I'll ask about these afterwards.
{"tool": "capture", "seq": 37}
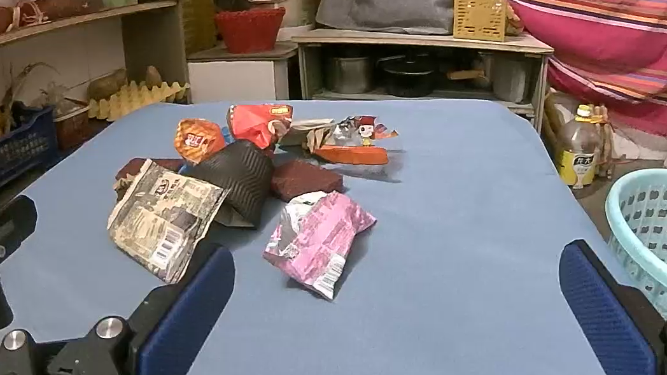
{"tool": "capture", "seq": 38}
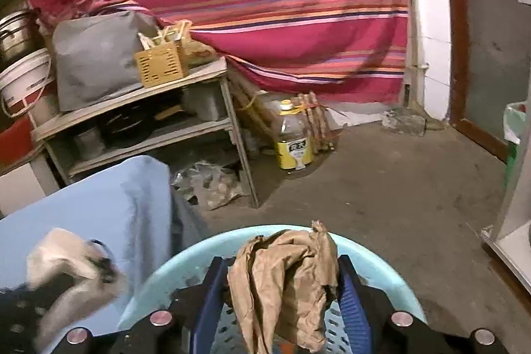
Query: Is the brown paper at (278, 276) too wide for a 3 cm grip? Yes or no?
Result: yes
